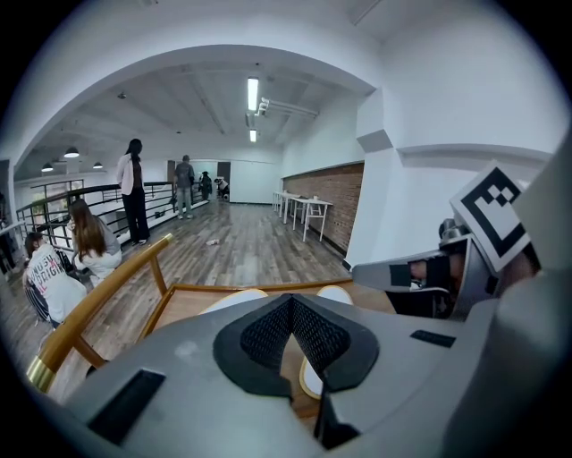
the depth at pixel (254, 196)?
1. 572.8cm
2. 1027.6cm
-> 1. 572.8cm
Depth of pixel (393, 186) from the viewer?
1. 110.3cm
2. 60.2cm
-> 1. 110.3cm
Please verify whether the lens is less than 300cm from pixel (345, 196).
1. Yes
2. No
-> 1. Yes
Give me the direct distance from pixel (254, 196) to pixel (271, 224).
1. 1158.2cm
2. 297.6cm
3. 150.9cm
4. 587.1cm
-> 2. 297.6cm
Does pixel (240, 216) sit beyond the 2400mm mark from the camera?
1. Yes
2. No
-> 1. Yes
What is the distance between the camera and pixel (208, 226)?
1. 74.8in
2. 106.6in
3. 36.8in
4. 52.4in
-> 2. 106.6in
